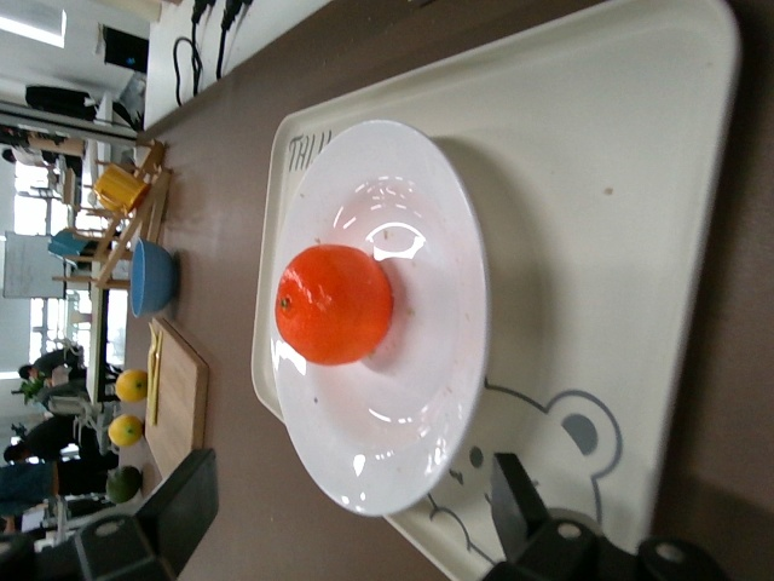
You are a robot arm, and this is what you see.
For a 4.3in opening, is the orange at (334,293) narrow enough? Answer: yep
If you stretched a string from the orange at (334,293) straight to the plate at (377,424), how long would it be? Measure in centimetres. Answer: 9.9cm
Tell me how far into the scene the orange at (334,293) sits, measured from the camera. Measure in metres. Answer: 0.253m
